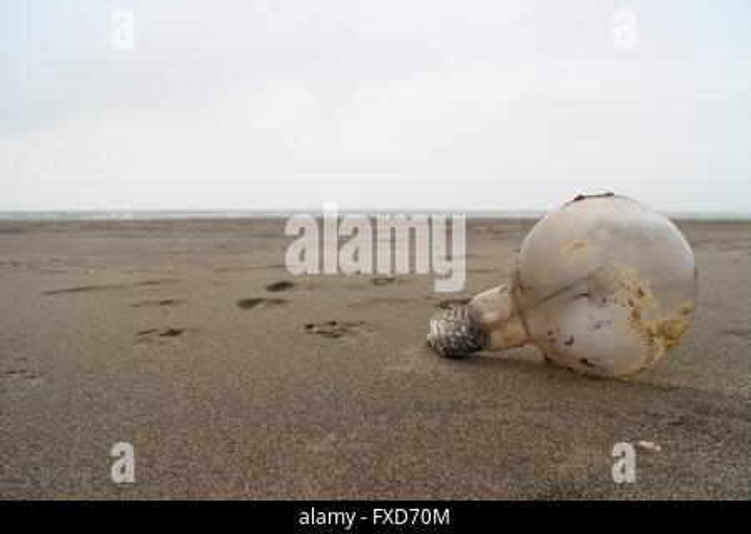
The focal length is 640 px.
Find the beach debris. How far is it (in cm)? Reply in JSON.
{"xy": [584, 291], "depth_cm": 32.0}
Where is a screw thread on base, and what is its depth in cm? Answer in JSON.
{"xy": [453, 332], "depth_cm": 38.4}
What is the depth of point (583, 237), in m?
0.322
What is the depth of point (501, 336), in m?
0.364
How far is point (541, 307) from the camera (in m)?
0.339
